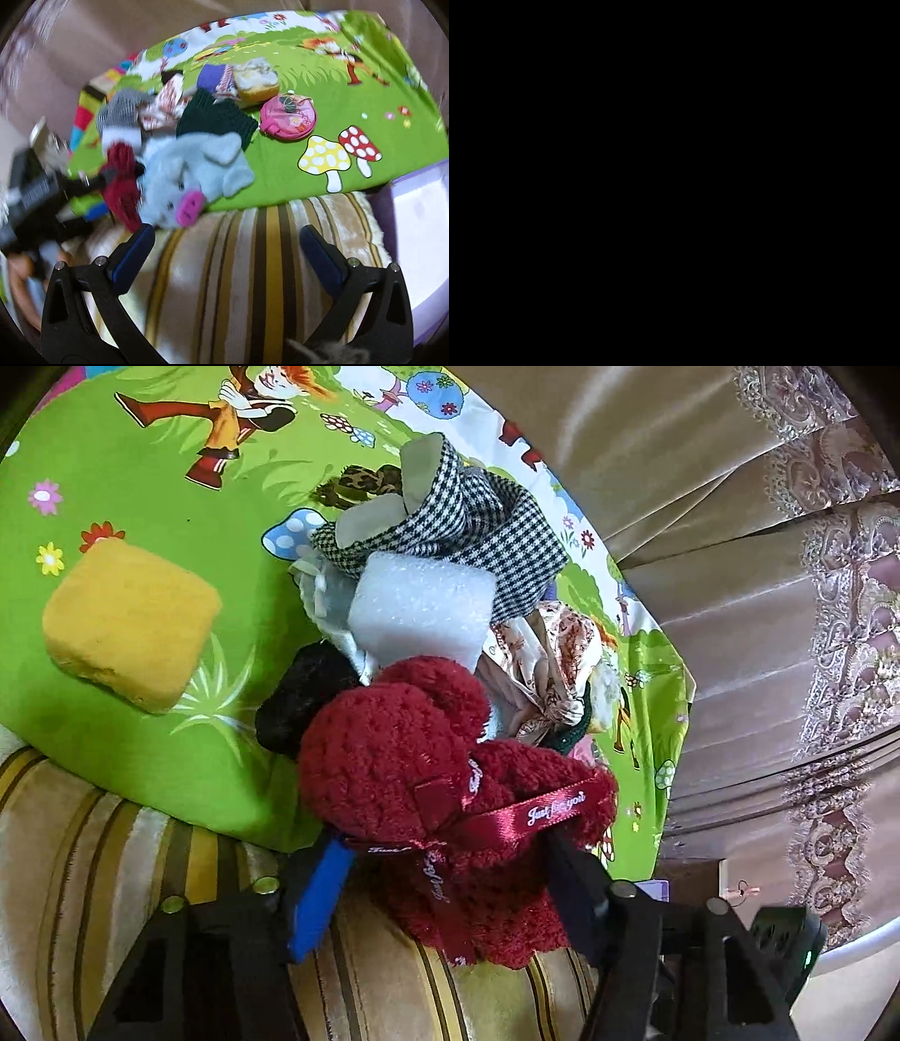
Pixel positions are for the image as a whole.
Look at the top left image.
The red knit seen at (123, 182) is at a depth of 0.16 m.
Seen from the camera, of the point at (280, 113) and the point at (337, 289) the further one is the point at (280, 113).
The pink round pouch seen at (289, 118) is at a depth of 0.19 m.
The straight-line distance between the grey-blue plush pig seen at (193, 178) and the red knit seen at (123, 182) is 0.08 m.
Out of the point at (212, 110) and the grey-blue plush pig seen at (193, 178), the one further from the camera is the point at (212, 110).
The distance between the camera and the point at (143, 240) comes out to 0.09 m.
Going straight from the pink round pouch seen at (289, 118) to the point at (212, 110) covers 0.09 m.
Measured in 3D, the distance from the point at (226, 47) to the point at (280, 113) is 0.38 m.
